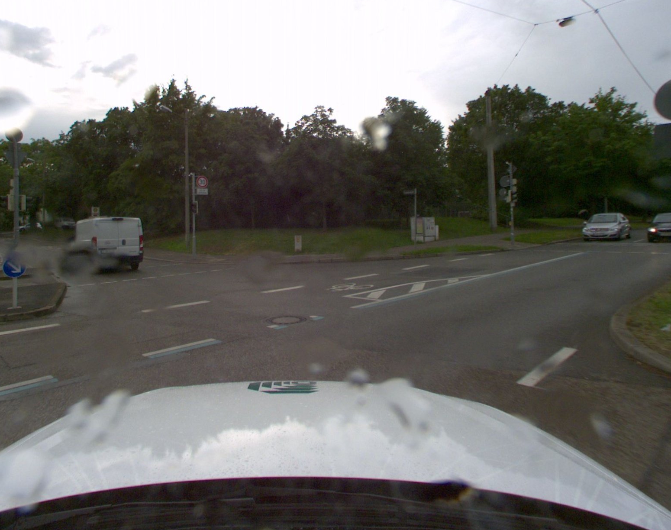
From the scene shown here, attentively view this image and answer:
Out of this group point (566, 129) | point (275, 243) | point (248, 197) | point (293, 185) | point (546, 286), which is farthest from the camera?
point (566, 129)

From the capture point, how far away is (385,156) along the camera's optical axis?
27.2 m

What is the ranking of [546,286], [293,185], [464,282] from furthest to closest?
1. [293,185]
2. [464,282]
3. [546,286]

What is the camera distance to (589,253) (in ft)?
60.2

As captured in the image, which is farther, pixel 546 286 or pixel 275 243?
pixel 275 243

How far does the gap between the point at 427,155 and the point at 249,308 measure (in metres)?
22.4

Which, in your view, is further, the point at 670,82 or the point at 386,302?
the point at 386,302

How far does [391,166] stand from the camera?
1148 inches

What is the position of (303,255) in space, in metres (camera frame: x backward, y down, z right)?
(-20.68, -0.48, -1.71)

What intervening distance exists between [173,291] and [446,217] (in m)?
31.8

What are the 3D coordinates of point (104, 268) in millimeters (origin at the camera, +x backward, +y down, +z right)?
(-15648, 192, -9227)

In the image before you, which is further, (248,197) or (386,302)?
(248,197)

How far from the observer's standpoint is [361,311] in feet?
24.7

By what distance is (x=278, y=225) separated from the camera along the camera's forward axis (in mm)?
33790

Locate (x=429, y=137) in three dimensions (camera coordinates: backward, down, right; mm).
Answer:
(-29040, -8638, 6187)

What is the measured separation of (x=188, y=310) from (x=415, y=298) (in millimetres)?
4461

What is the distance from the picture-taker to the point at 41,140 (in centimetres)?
5553

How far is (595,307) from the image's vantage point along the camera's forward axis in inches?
296

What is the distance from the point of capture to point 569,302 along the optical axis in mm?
8096

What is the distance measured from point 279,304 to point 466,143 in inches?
1441

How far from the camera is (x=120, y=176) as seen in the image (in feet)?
104

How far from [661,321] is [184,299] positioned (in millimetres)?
8017

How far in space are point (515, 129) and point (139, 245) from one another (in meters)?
33.6
